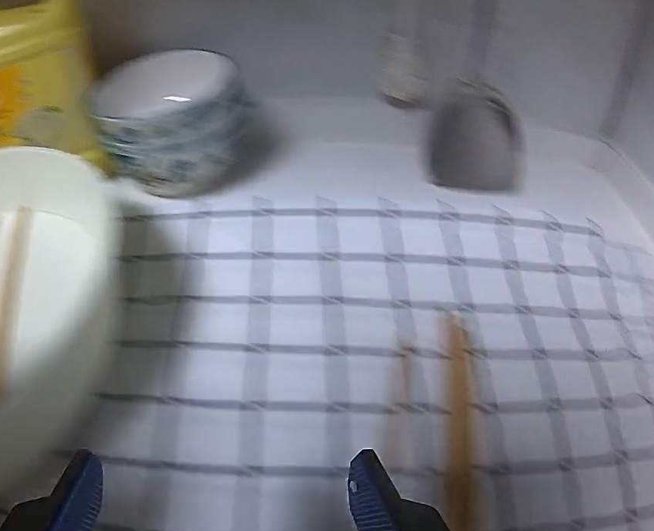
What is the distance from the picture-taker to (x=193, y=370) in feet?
0.88

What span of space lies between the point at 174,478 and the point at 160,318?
0.11 metres

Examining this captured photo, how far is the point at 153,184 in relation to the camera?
358mm

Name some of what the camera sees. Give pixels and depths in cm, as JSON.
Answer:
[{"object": "tabletop", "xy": [619, 339], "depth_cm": 31.9}, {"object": "grey ladle-like utensil", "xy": [471, 133], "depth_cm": 38.9}]

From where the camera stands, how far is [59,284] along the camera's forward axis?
27.8 centimetres

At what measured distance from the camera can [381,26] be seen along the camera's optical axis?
0.40m

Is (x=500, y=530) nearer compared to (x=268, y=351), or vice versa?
(x=500, y=530)

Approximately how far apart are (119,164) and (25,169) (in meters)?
0.08

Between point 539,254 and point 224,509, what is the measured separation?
11.83 inches

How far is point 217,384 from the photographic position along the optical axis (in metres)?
0.26

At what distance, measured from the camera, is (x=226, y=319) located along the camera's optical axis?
0.972ft

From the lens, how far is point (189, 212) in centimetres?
35.2

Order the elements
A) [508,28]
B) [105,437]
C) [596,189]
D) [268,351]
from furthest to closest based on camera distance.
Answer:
[596,189]
[508,28]
[268,351]
[105,437]

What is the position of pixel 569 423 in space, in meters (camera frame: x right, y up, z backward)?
(0.161, -0.091, -0.265)

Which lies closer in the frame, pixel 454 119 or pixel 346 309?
pixel 346 309

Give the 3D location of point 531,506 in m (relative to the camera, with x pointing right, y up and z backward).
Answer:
(0.124, -0.127, -0.226)

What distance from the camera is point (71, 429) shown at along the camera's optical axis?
220 mm

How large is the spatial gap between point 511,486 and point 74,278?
303 mm
